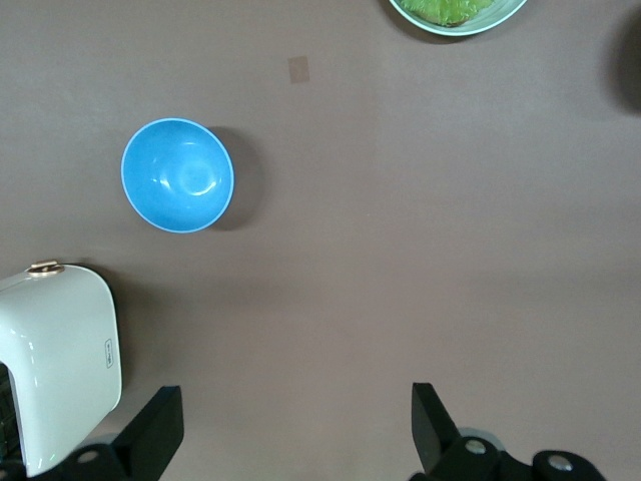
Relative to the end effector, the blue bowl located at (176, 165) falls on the left.
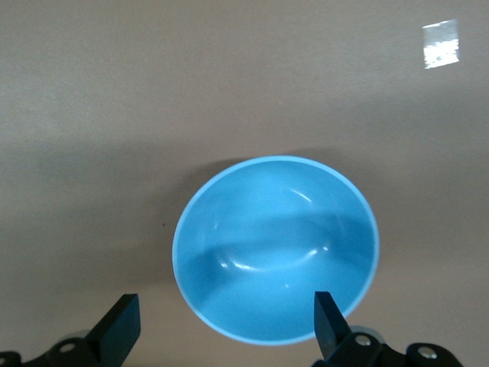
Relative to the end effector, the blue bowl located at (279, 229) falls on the right.
